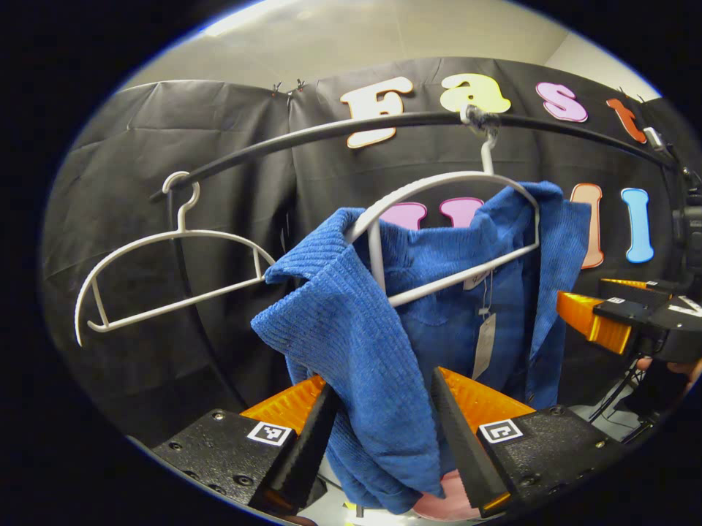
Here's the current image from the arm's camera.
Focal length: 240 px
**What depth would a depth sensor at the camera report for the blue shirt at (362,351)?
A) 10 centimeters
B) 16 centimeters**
A

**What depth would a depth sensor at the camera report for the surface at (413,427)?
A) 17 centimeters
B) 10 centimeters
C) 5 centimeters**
B

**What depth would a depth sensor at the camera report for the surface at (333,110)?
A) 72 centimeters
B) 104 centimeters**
A

